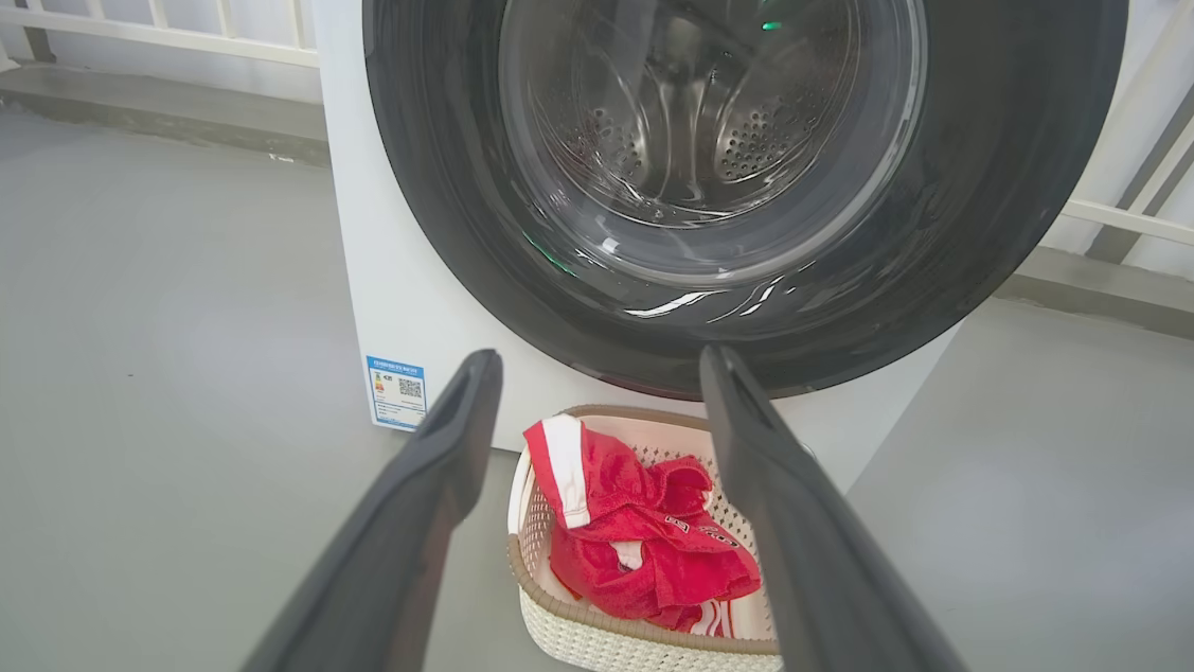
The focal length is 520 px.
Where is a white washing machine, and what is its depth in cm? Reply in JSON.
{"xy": [714, 124], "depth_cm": 45.1}
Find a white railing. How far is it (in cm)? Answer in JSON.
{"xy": [282, 53], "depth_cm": 132.7}
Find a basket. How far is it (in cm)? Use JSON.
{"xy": [606, 643], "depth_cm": 42.3}
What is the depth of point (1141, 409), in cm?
103.1
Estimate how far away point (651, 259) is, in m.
0.52
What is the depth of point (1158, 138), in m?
1.29
